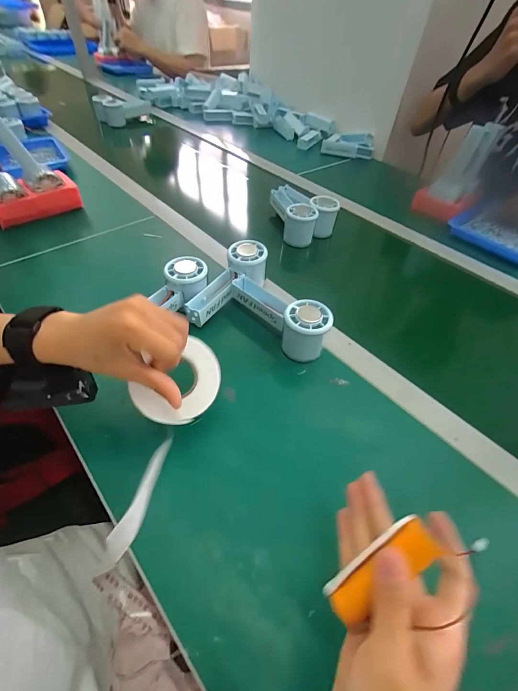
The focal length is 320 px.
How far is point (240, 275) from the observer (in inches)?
17.65

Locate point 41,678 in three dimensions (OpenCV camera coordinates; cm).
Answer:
(-15.5, 23.6, 22.5)

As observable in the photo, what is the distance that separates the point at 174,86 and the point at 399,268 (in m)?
1.04

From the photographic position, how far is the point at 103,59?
4.737 feet

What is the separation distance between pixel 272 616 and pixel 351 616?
88 millimetres

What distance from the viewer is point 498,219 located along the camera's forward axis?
2.221ft

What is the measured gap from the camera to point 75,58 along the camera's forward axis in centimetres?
149.2

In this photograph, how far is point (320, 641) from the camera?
9.08 inches

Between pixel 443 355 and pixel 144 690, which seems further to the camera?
pixel 443 355

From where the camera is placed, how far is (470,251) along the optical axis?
61.7 cm

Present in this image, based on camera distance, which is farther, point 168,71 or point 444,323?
point 168,71

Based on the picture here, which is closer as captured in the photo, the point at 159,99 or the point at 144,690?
the point at 144,690

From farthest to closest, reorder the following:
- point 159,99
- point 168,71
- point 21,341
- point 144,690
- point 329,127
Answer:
point 168,71, point 159,99, point 329,127, point 144,690, point 21,341

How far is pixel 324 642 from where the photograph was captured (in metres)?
0.23

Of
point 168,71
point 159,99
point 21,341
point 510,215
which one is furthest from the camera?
point 168,71

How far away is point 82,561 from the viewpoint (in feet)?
1.26

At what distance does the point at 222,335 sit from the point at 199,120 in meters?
1.00

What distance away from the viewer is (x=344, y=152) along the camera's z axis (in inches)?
35.76

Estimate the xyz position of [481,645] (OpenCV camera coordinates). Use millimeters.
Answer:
(167, 224, 237)

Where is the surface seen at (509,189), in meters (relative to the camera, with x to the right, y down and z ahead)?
(0.615, -0.383, 0.776)

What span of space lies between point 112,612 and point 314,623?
0.26 metres

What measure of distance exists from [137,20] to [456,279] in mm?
2337

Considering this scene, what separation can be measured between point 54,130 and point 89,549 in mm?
1064
